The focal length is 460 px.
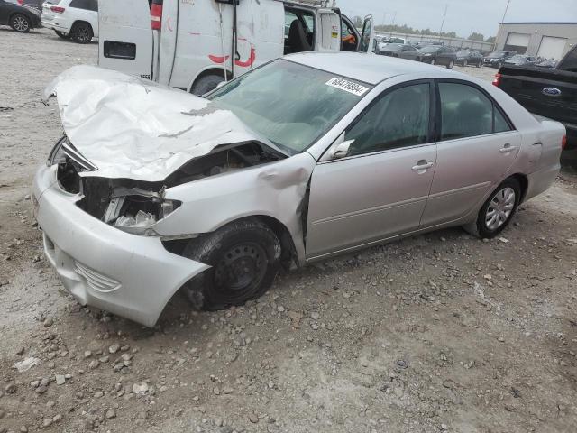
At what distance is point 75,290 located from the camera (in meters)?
2.62

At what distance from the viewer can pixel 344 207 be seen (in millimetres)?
3205

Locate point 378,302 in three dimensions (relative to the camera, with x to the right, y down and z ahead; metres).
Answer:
(0.66, 0.64, 3.42)

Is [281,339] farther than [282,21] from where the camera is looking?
No

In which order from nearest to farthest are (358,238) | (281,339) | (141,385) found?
1. (141,385)
2. (281,339)
3. (358,238)

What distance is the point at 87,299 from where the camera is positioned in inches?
102

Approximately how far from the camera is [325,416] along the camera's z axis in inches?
96.0

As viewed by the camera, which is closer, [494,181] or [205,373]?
[205,373]

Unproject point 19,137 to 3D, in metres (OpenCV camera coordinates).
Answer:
(-3.27, -0.96, 5.60)

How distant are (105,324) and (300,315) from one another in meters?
1.25

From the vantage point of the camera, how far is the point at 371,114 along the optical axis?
10.8 feet

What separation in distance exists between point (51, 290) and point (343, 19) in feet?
24.9

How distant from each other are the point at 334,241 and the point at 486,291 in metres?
1.44

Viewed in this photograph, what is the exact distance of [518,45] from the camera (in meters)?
61.1

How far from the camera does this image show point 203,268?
263 centimetres

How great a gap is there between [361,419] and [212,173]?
167 centimetres

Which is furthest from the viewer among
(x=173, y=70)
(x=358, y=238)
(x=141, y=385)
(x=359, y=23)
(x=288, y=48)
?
(x=359, y=23)

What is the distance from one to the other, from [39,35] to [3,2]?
1415 millimetres

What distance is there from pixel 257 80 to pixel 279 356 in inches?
92.3

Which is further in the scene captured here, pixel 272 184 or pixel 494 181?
pixel 494 181

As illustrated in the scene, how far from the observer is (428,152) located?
3559 millimetres

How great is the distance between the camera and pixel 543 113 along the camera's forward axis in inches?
278

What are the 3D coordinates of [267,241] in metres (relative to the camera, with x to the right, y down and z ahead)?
(-0.14, 0.16, 3.02)
